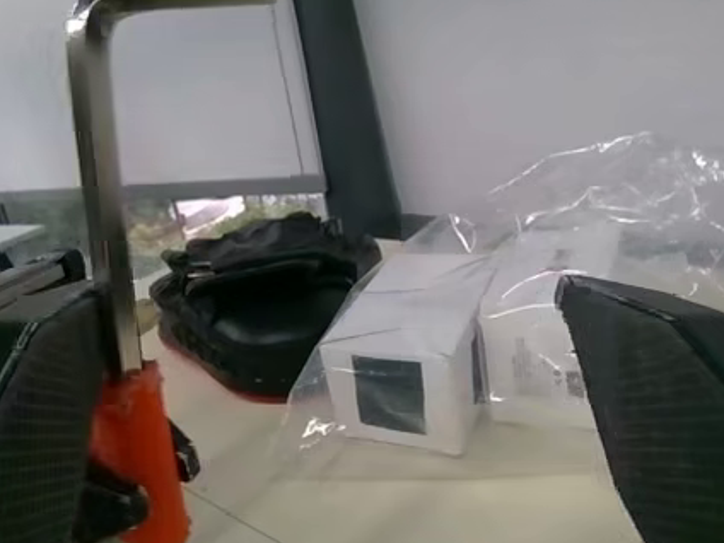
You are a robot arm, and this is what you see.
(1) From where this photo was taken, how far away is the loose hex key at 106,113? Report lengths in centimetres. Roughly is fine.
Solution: Depth: 10 cm.
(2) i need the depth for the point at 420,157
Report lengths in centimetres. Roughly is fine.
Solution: I'd estimate 79 cm.
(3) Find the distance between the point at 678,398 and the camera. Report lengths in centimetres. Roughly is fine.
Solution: It's about 8 cm away.
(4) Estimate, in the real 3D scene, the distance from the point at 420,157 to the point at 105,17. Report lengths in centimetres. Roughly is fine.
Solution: About 71 cm, straight-line.
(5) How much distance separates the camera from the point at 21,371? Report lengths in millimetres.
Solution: Roughly 66 mm from the viewpoint.
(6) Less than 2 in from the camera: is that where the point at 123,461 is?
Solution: nope
